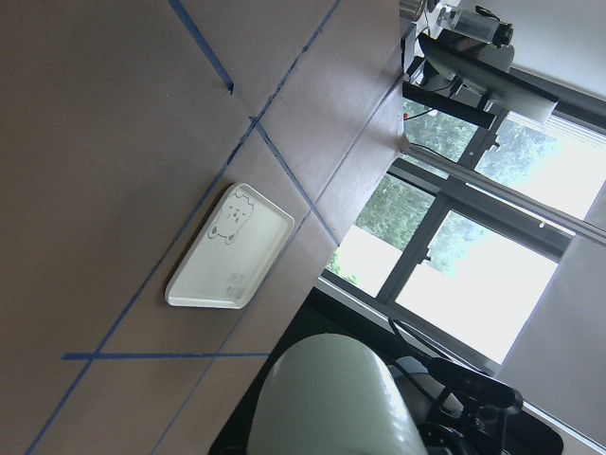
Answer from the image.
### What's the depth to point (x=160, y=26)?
44.5 cm

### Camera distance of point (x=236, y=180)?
74.6 cm

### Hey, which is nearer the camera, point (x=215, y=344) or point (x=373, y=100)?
Point (x=215, y=344)

